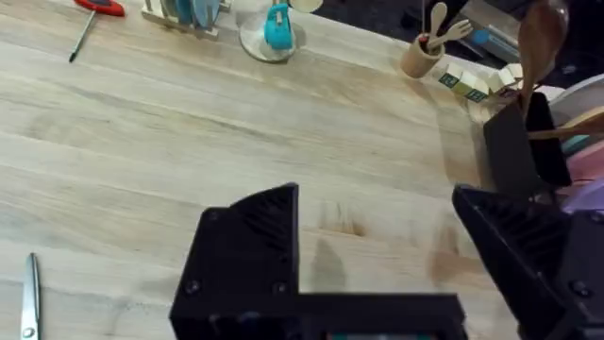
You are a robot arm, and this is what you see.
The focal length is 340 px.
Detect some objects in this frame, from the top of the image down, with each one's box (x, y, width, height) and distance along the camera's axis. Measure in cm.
1. wooden spoon: [518, 0, 50, 119]; 46.2 cm
2. wooden spoon: [428, 2, 19, 40]; 59.5 cm
3. wooden cup: [400, 33, 45, 45]; 63.5 cm
4. white toy block: [439, 63, 24, 25]; 65.4 cm
5. black utensil holder: [483, 93, 88, 106]; 51.5 cm
6. wooden spoon: [528, 107, 76, 33]; 47.1 cm
7. silver scissors: [21, 253, 19, 87]; 40.9 cm

